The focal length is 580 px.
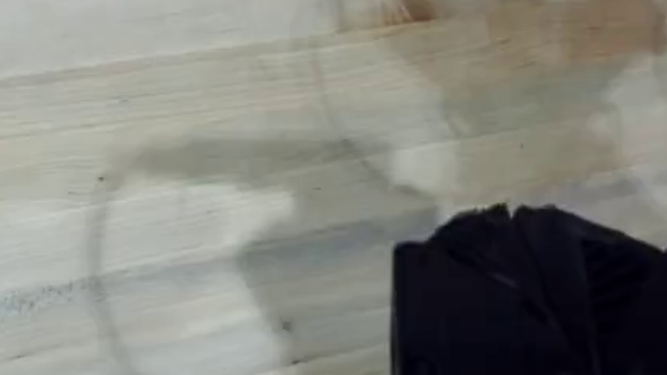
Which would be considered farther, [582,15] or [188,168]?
[582,15]

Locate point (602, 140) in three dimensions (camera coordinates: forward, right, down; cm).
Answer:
(44.3, 21.5, -3.8)

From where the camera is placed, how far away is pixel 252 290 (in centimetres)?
41.4

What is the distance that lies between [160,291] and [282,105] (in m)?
0.154

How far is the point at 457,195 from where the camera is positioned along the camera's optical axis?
43.0 centimetres

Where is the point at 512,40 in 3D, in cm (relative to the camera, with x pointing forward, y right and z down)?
(43.4, 13.9, -11.4)

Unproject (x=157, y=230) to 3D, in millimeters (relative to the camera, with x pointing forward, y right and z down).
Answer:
(407, -120, 29)

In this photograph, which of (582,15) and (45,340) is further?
(582,15)

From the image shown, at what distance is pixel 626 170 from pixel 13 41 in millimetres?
456

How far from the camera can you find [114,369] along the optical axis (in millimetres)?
405

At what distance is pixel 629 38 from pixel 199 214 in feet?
1.183

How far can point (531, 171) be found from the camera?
1.433ft

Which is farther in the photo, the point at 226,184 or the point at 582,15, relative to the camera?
the point at 582,15

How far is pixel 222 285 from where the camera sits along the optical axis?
0.412 metres

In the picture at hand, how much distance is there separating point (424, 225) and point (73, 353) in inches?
10.08

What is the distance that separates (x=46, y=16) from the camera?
1.306 ft

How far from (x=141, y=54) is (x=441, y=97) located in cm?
21.5

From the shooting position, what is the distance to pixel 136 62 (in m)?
0.404

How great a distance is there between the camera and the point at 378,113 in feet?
1.387

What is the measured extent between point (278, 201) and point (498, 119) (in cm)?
17.8

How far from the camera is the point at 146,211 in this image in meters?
0.406
